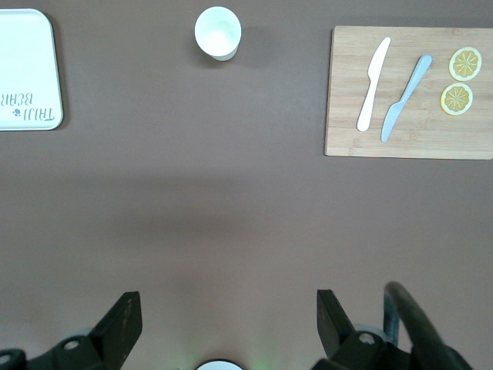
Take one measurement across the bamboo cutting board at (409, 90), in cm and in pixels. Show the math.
Real size ≈ 24.1 cm
Edge pixels: (408, 157), (411, 28)
Apparent size = √((411 − 408)² + (157 − 28)²) = 129 px
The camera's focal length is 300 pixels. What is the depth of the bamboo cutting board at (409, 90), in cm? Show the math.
Distance from the camera = focal length × real size / apparent size = 300 × 24.1 / 129 = 56.0 cm
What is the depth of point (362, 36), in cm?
55.2
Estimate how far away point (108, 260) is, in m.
0.651
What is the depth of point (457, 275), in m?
0.644
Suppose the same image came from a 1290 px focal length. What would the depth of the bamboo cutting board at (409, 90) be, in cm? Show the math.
Distance from the camera = focal length × real size / apparent size = 1290 × 24.1 / 129 = 241.0 cm
